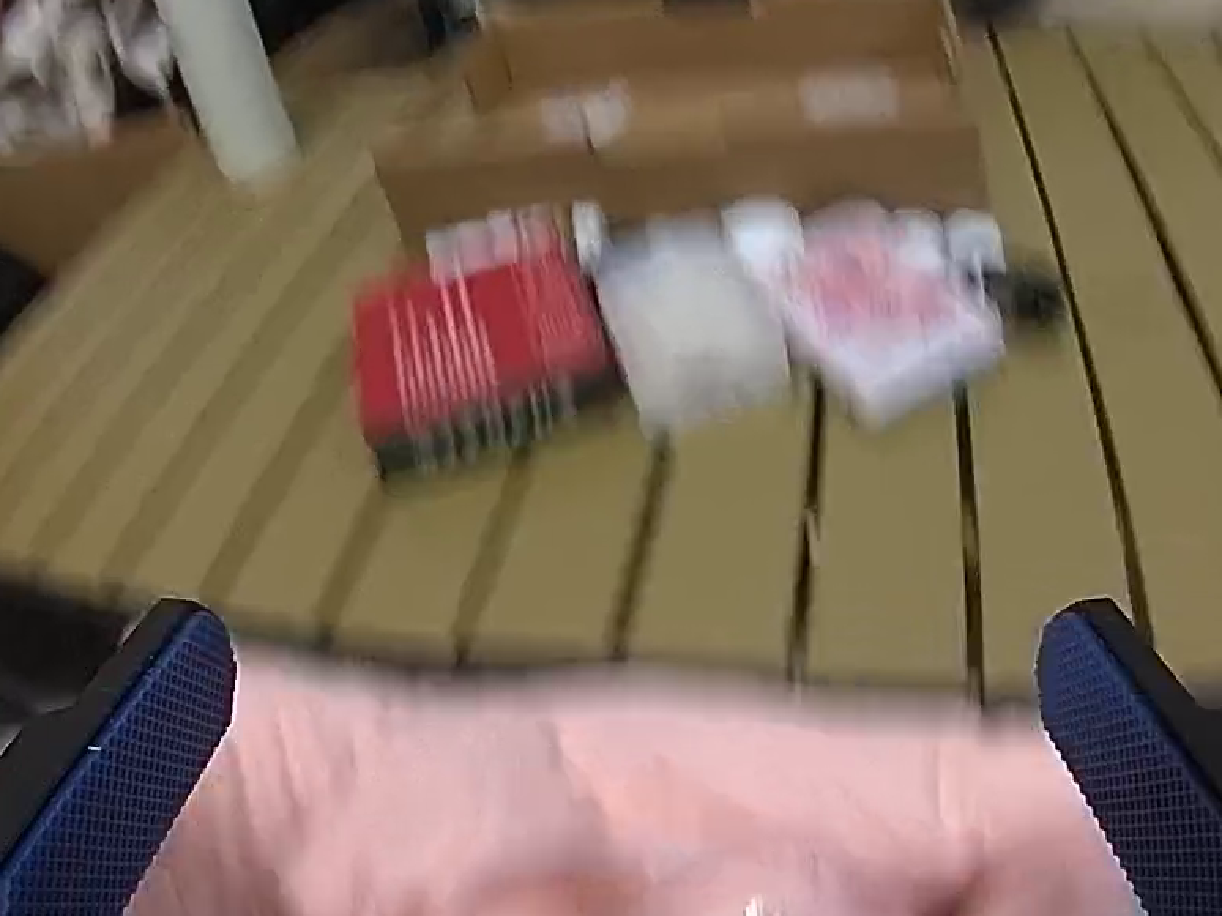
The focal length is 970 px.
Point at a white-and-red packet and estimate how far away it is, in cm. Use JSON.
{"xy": [890, 309], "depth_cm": 39.7}
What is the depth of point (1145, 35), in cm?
62.5
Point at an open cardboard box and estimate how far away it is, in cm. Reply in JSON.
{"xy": [700, 90], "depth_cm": 63.1}
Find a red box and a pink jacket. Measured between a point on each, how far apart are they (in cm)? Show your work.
Red box: pixel (478, 342), depth ≈ 40.0 cm
Pink jacket: pixel (592, 910), depth ≈ 20.1 cm
Difference in the image plane ≈ 14.3 cm
Depth difference = 40.0 − 20.1 = 19.9 cm
Distance = √(difference in the image plane² + depth difference²) = √(14.3² + 19.9²) = 24.5 cm
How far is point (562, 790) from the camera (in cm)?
22.7
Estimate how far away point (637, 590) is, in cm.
33.1
